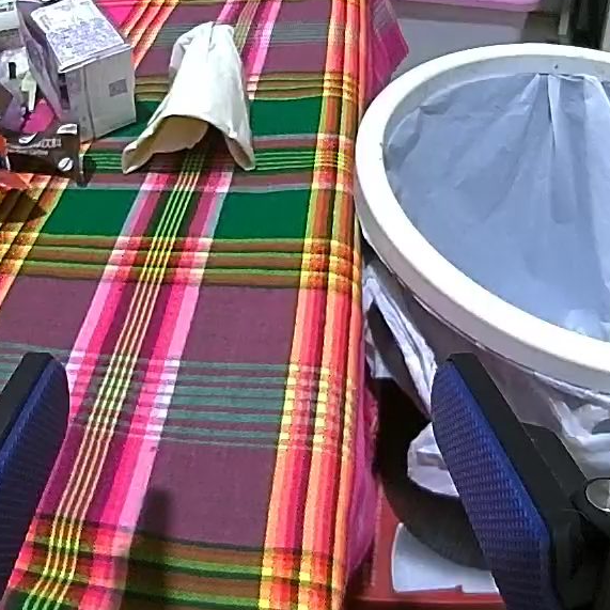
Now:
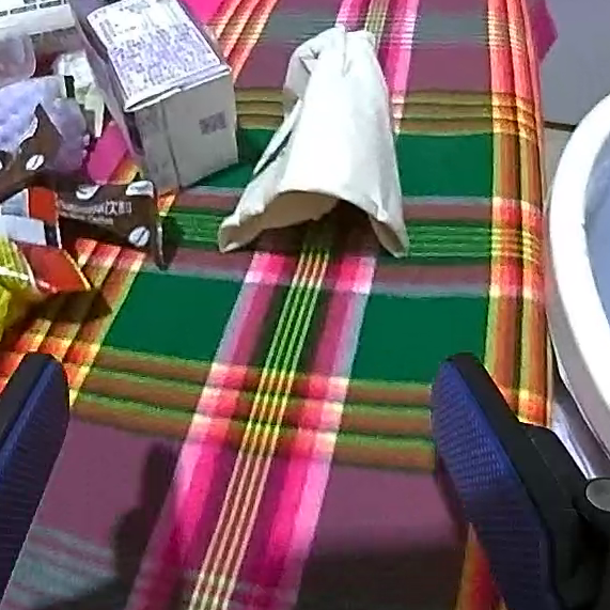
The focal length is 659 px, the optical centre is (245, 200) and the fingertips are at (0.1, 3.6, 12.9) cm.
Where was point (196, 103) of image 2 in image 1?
[107, 70]
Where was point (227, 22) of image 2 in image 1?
[128, 33]
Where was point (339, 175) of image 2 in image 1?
[203, 107]
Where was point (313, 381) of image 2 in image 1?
[188, 241]
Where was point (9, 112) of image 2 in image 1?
out of view
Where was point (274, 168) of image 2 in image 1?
[159, 108]
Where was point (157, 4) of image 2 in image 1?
[80, 5]
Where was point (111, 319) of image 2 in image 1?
[46, 218]
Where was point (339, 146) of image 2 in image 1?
[204, 93]
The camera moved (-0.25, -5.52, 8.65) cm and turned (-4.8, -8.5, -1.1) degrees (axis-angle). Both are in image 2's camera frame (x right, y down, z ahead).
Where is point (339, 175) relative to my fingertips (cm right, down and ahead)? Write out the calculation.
Match in image 1: (203, 107)
Lens distortion: small
With the camera's turn undone = (203, 107) rotated by (4.8, 8.5, 1.1) degrees = (303, 50)
Parallax in y = 50 − 175 = -125 px
Pixels from centre = 50 − 200 = -150 px
Depth = (focal length × move down − pixels from centre × move ahead) ÷ parallax = (659 × (-5.52) − (-150) × 8.65) ÷ (-125) = (-3637.68 − (-1297.5)) ÷ (-125) = -2340.18 ÷ (-125) = 18.7 cm
Right of the camera = (x − centre x) × depth ÷ focal length = (339 − 245) × 18.7 ÷ 659 = 2.7 cm
Down from the camera = (y − centre y) × depth ÷ focal length = (175 − 200) × 18.7 ÷ 659 = -0.7 cm
From the fingertips = (right, down, depth) − fingertips = (2.7, -0.7, 18.7) − (0.1, 3.6, 12.9) = (2.6, -4.3, 5.8) cm
Between the fingers? no
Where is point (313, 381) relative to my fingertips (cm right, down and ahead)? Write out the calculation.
Match in image 1: (188, 241)
Lens distortion: small
With the camera's turn undone = (188, 241) rotated by (4.8, 8.5, 1.1) degrees = (286, 185)
Parallax in y = 185 − 381 = -196 px
Pixels from centre = 185 − 200 = -15 px
Depth = (focal length × move down − pixels from centre × move ahead) ÷ parallax = (659 × (-5.52) − (-15) × 8.65) ÷ (-196) = (-3637.68 − (-129.75)) ÷ (-196) = -3507.93 ÷ (-196) = 17.9 cm
Right of the camera ≈ 1.9 cm
Down from the camera ≈ 5.1 cm
From the fingertips = (right, down, depth) − fingertips = (1.9, 5.1, 17.9) − (0.1, 3.6, 12.9) = (1.8, 1.5, 5.0) cm
Between the fingers? no
